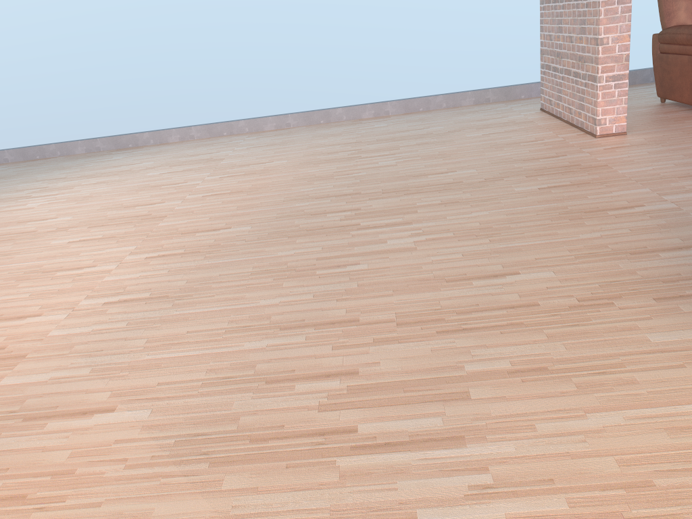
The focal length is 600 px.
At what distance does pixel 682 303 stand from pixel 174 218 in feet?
8.92

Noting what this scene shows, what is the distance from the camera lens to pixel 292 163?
466 cm

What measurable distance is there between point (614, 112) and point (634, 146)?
41 cm

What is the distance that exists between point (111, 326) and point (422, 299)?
1.17m

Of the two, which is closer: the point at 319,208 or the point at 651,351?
the point at 651,351

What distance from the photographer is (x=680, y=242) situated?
233 cm

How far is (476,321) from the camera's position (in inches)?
76.9

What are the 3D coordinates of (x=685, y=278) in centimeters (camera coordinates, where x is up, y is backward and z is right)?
(-6, -205, 116)

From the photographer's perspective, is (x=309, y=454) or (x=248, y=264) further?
(x=248, y=264)

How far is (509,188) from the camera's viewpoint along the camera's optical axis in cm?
330

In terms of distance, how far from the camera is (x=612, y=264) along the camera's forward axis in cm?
222

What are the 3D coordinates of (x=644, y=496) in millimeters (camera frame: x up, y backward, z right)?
(-475, -1201, 598)

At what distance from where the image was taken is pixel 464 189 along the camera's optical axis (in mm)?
3385

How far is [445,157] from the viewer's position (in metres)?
4.19

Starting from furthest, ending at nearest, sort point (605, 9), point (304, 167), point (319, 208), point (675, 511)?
point (304, 167) → point (605, 9) → point (319, 208) → point (675, 511)

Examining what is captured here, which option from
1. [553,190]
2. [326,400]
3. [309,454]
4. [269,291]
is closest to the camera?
[309,454]

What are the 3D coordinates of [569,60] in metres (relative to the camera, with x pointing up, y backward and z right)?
(1.51, -4.54, 1.69)

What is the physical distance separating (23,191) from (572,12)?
4535 mm

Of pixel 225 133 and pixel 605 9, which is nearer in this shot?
pixel 605 9

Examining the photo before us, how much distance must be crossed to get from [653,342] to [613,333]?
108mm

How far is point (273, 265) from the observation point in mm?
2660

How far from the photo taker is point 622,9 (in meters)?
3.85

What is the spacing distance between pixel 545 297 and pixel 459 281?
0.33 metres
